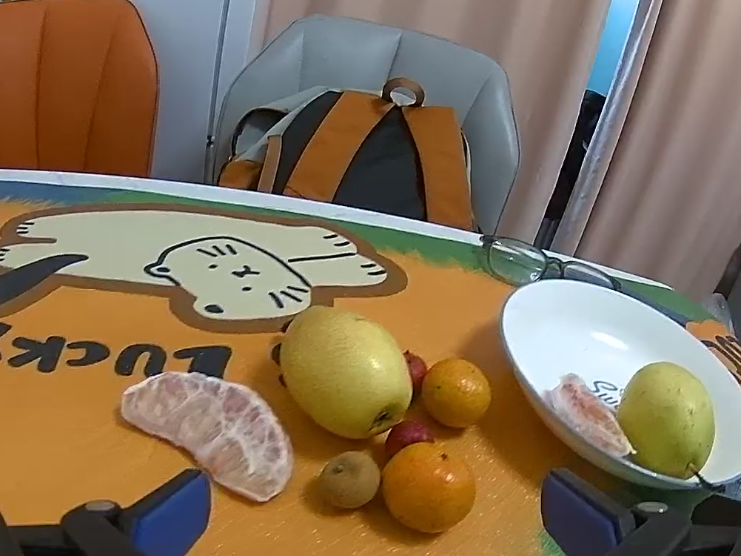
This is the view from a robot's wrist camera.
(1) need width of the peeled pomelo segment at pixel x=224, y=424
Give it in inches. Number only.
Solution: 1.7
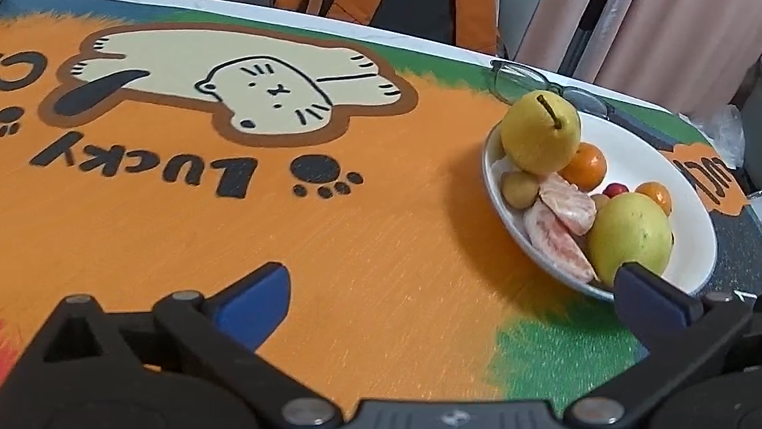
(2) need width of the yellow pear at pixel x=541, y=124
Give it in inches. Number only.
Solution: 2.3
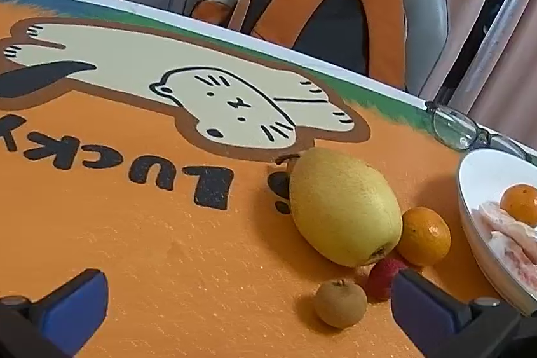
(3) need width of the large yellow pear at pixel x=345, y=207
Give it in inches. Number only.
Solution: 3.1
